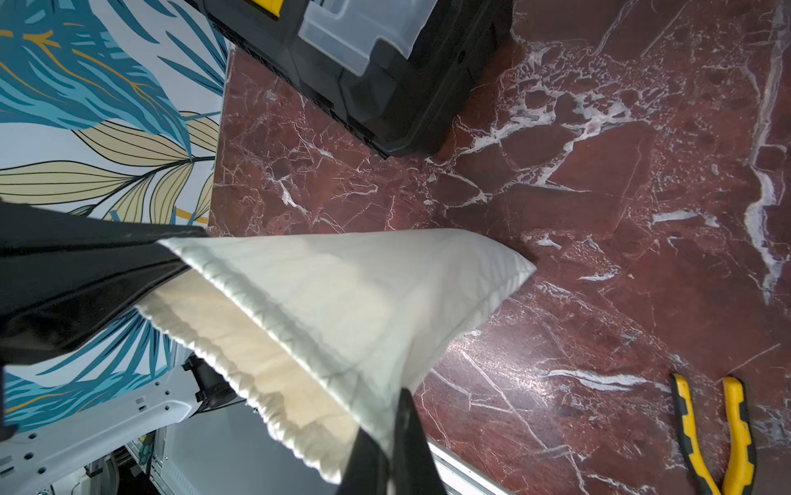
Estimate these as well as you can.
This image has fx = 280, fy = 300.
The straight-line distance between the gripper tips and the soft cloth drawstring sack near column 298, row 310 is four centimetres.
